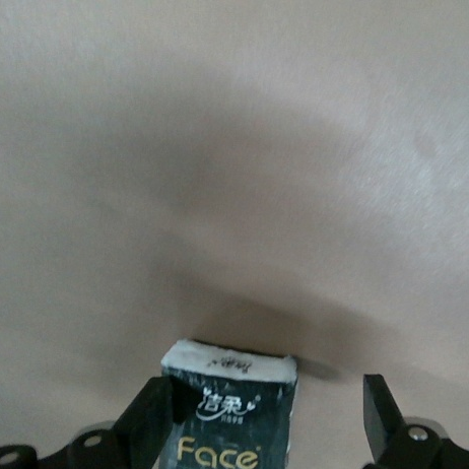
Prompt: Need to align with the black packet: what's my horizontal and vertical correction, in metres? Return JSON. Count left and up as positive.
Response: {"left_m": 0.013, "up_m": -0.013}

Prompt: Depth to the black packet, please. (in metres) Return JSON.
Response: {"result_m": 0.146}

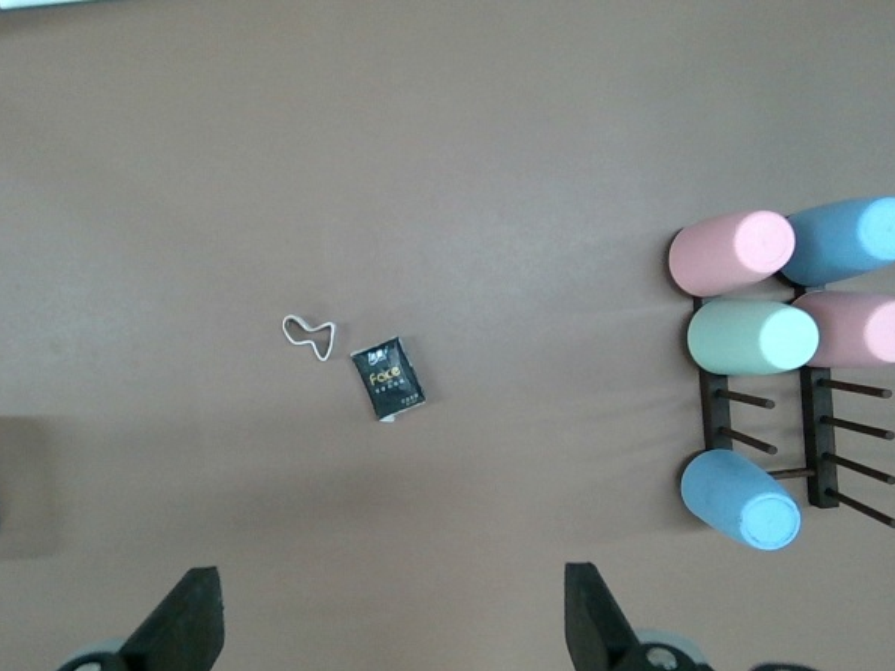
Prompt: Depth to the black packet, please. (in metres) Return JSON.
Response: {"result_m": 0.596}

